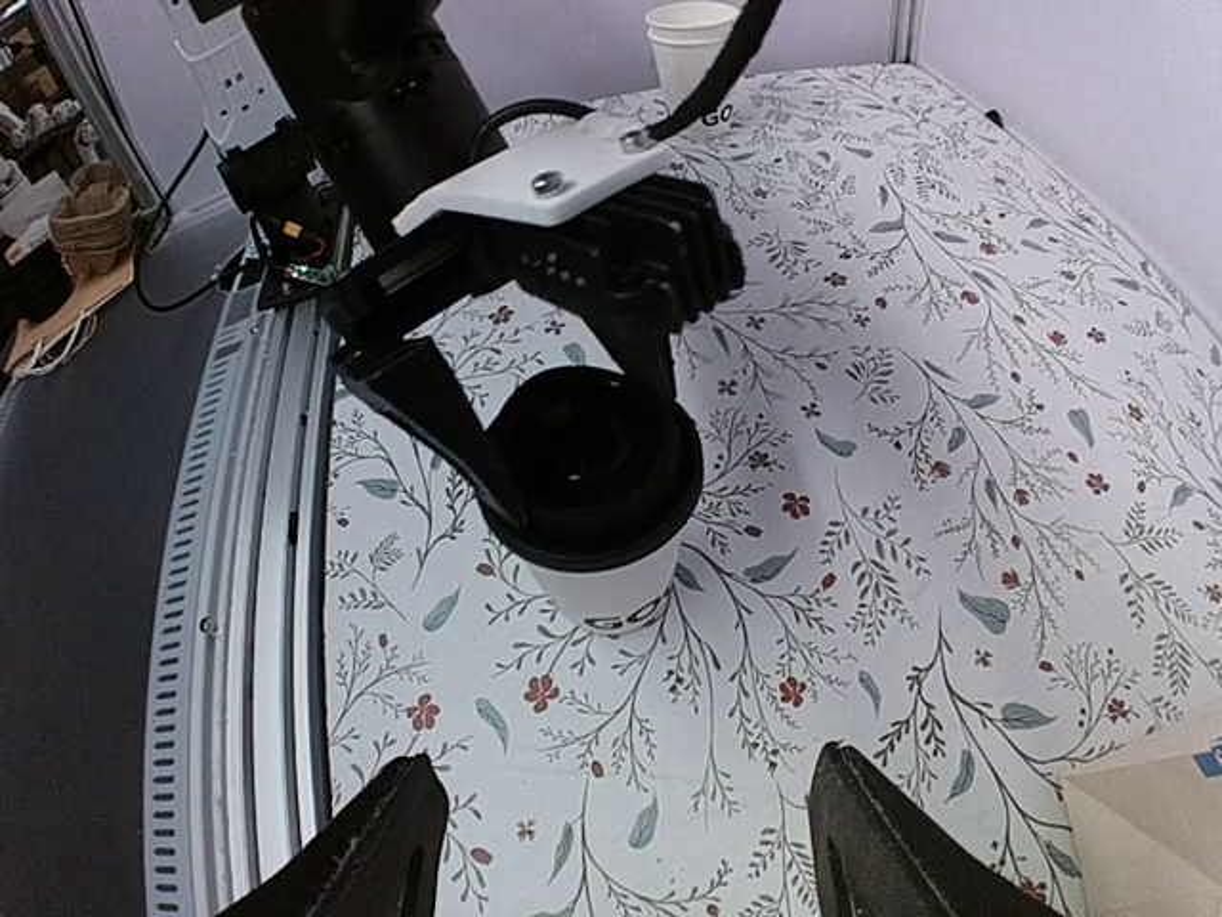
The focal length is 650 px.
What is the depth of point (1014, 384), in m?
0.377
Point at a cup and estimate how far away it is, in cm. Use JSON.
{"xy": [690, 33], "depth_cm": 49.8}
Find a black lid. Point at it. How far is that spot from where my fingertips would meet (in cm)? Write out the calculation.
Where the fingertips would meet: at (622, 787), depth ≈ 9.3 cm
Black lid: at (604, 459), depth ≈ 23.8 cm
Forward = object depth - fingertip depth = 23.8 - 9.3 = 14.5 cm
Right of the fingertips ≈ -0.5 cm
Down from the fingertips ≈ -5.0 cm
Total distance = √(forward² + right² + down²) = √(14.5² + (-0.5)² + (-5.0)²) = 15.3 cm
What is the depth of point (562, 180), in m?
0.128
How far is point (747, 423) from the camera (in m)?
0.387
